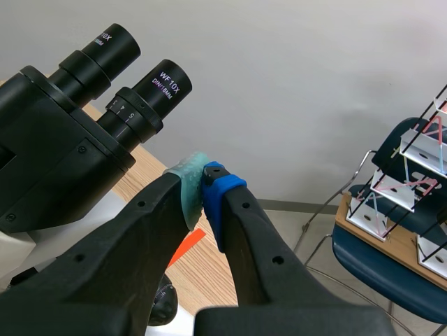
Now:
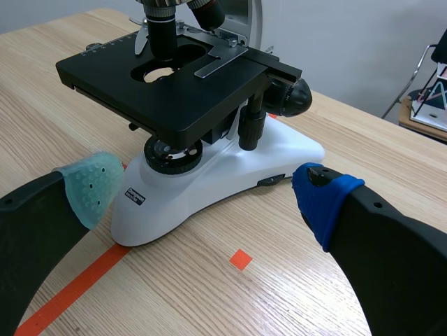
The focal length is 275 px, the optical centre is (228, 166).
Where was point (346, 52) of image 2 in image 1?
[299, 137]
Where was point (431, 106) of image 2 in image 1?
[368, 206]
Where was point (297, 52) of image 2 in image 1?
[252, 129]
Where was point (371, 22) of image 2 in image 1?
[323, 116]
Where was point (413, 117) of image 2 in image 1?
[349, 217]
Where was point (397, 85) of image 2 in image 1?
[344, 172]
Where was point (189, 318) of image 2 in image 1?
out of view
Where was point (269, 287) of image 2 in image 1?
out of view
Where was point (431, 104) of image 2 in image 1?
[368, 204]
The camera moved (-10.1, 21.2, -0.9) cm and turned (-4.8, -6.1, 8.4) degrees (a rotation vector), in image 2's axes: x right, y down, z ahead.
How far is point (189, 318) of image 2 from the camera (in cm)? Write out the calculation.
Match in image 1: out of view, so can't triangulate
Estimated depth ≈ 26.6 cm
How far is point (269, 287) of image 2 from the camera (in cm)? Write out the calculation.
Match in image 1: out of view, so can't triangulate
Estimated depth ≈ 29.1 cm
